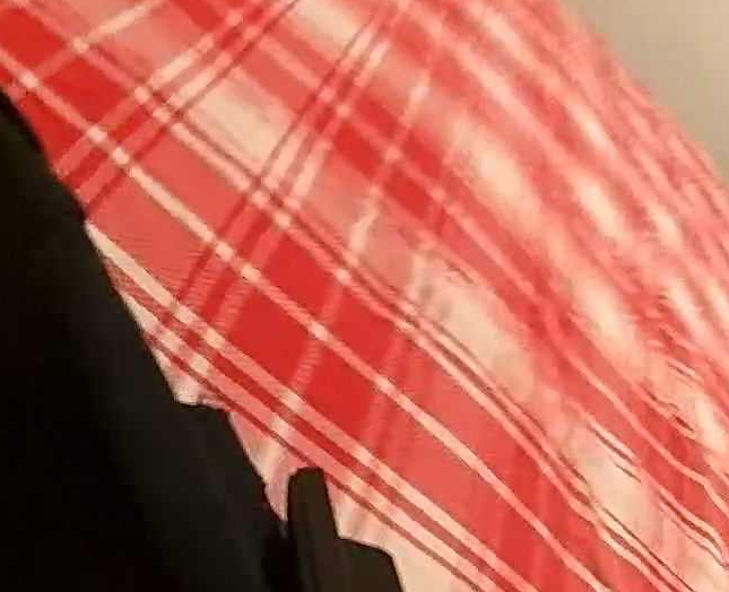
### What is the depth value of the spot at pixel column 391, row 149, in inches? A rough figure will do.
around 17 in

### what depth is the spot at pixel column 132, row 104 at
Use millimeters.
around 294 mm

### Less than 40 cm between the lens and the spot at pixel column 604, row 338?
no

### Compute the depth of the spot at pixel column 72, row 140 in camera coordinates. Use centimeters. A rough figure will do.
around 26 cm

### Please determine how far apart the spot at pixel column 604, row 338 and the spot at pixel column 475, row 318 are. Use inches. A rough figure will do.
around 8 in

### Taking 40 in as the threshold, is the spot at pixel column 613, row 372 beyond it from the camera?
no

